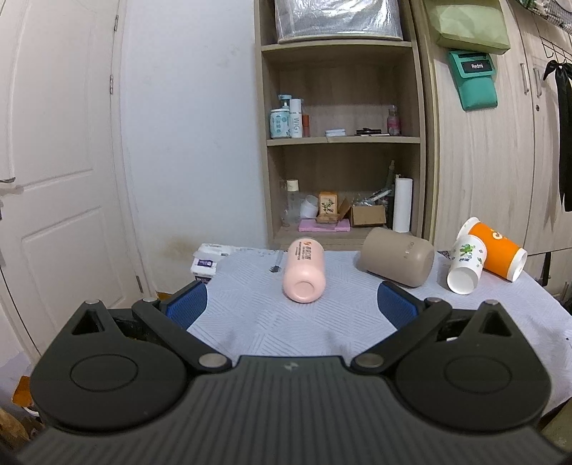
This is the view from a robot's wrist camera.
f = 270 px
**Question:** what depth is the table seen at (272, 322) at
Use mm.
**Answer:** Estimated at 323 mm.

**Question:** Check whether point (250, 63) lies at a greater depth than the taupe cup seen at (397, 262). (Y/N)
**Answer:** Y

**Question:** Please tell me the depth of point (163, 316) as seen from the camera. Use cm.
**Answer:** That's 8.1 cm.

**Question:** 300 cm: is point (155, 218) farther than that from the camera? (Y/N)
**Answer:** N

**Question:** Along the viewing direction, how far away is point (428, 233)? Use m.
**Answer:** It's about 0.725 m away.

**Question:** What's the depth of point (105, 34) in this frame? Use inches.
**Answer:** 33.5 in, roughly.

